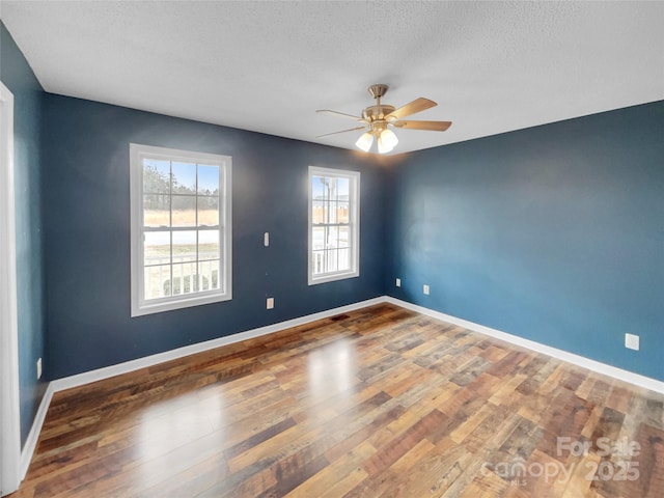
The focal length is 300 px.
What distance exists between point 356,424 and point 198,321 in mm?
1996

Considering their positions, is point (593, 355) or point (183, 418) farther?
point (593, 355)

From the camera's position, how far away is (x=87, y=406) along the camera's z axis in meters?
2.31

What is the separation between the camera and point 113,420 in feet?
7.07

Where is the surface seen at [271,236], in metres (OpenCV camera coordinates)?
(-0.75, -0.16, 3.71)

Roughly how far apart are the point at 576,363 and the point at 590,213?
1.51 meters

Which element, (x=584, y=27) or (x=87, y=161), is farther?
(x=87, y=161)

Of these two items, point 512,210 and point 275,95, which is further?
point 512,210

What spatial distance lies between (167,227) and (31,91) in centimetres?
137

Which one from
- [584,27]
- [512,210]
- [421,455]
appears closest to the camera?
[584,27]

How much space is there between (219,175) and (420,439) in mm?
3081

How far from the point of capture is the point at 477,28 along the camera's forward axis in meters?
1.57

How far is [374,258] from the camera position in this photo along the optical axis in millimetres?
4887

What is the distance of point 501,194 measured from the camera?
3.57 m

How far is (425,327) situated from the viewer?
13.0ft

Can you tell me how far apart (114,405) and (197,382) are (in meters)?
0.60

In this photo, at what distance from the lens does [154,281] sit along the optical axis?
3.02 metres

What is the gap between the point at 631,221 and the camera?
2689mm

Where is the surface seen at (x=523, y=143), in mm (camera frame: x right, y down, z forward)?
(2136, -1175, 3348)

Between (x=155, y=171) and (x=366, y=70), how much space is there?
2248 mm

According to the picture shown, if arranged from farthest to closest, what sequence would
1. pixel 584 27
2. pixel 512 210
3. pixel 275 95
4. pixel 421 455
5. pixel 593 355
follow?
1. pixel 512 210
2. pixel 593 355
3. pixel 275 95
4. pixel 421 455
5. pixel 584 27

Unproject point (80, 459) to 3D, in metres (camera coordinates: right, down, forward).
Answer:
(-1.52, 1.27, 1.81)

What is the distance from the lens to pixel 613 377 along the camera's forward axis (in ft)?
9.16
